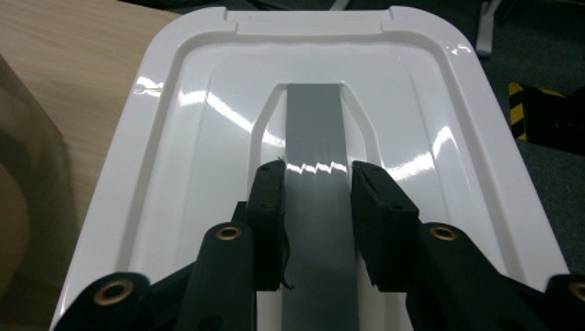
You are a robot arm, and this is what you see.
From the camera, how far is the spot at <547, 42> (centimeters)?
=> 155.2 cm.
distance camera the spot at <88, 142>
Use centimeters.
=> 27.6 cm.
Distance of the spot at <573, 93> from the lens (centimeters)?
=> 133.0 cm.
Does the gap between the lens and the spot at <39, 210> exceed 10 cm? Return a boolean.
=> True
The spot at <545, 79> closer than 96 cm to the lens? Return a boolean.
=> False
